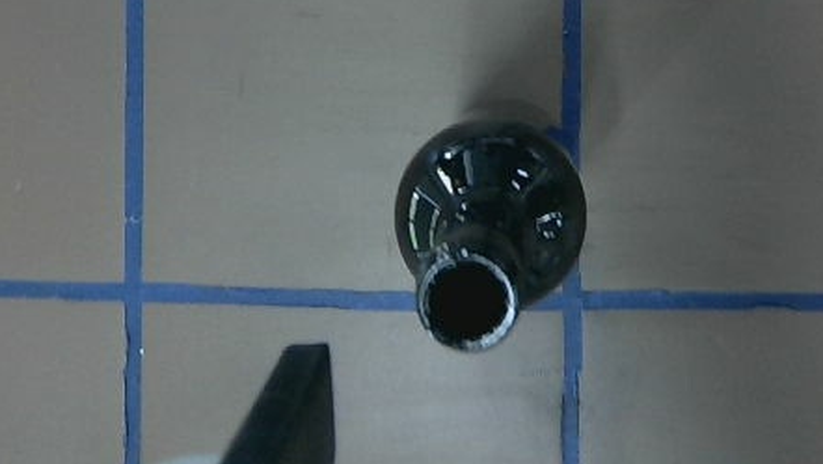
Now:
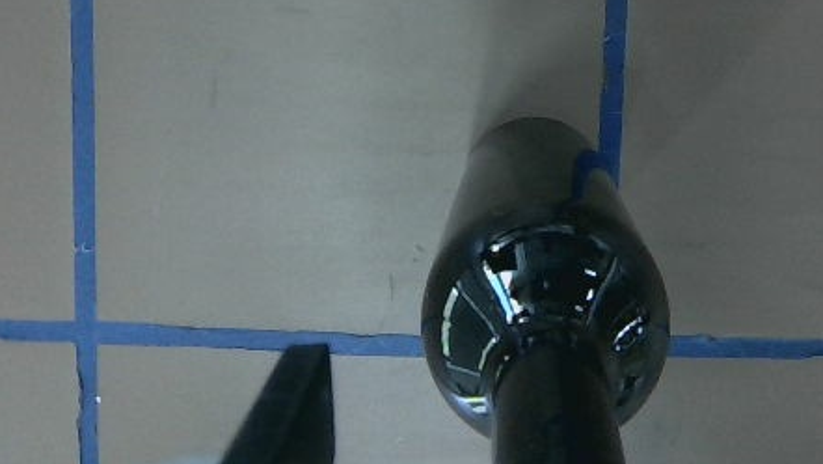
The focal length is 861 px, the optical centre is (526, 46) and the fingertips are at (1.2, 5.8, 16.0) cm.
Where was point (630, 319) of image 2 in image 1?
[550, 210]
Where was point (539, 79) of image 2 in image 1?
[509, 67]
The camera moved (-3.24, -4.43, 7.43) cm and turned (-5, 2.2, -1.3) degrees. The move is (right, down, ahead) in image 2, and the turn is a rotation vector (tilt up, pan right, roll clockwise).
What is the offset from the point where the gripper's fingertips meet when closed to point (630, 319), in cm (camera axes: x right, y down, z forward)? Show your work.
In image 1: (550, 210)
Lens distortion: small
Without the rotation = (550, 210) rotated by (5, -2.2, 1.3) degrees = (514, 133)
Shift in y = 133 - 319 = -186 px
Pixels from centre = 133 - 46 = 87 px
Depth = (focal length * move down - pixels from centre * move ahead) / shift = (861 * (-4.43) - 87 * 7.43) / (-186) = (-3814.23 - 646.41) / (-186) = -4460.64 / (-186) = 24.0 cm
Right of the camera = (x - centre x) * depth / focal length = (630 - 526) * 24.0 / 861 = 2.9 cm
Down from the camera = (y - centre y) * depth / focal length = (319 - 46) * 24.0 / 861 = 7.6 cm
Offset = (right, down, depth) - fingertips = (2.9, 7.6, 24.0) - (1.2, 5.8, 16.0) = (1.7, 1.8, 8.0) cm
Would the fingertips close on that exact spot? no
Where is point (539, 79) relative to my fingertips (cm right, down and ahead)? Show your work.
In image 1: (509, 67)
Lens distortion: small
Without the rotation = (509, 67) rotated by (5, -2.2, 1.3) degrees = (476, -9)
Shift in y = -9 - 79 = -88 px
Pixels from centre = -9 - 46 = -55 px
Depth = (focal length * move down - pixels from centre * move ahead) / shift = (861 * (-4.43) - (-55) * 7.43) / (-88) = (-3814.23 - (-408.65)) / (-88) = -3405.58 / (-88) = 38.7 cm
Right of the camera = (x - centre x) * depth / focal length = (539 - 526) * 38.7 / 861 = 0.6 cm
Down from the camera = (y - centre y) * depth / focal length = (79 - 46) * 38.7 / 861 = 1.5 cm
Offset = (right, down, depth) - fingertips = (0.6, 1.5, 38.7) - (1.2, 5.8, 16.0) = (-0.6, -4.3, 22.7) cm
Would the fingertips close on that exact spot? no
